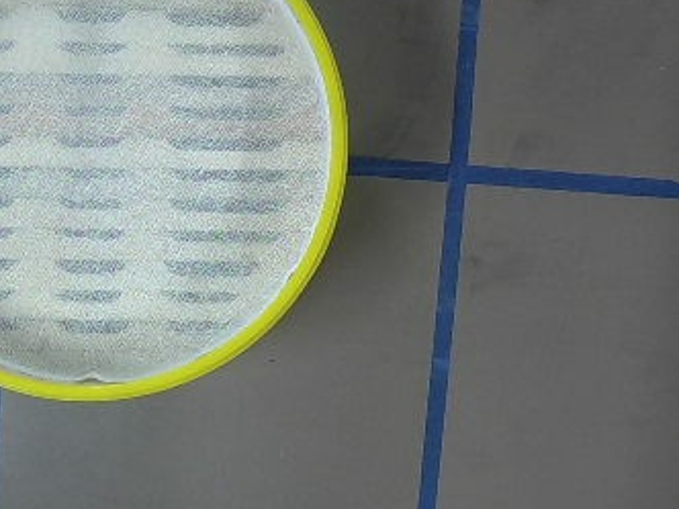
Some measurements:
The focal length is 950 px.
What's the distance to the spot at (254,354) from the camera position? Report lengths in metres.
About 0.517 metres
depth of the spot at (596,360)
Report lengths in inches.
About 20.5 inches
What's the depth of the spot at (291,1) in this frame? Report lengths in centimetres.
About 41.1 centimetres
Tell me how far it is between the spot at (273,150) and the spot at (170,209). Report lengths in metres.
About 0.053 metres
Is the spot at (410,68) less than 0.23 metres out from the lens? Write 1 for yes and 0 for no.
0
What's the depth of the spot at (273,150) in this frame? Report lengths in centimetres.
About 42.7 centimetres
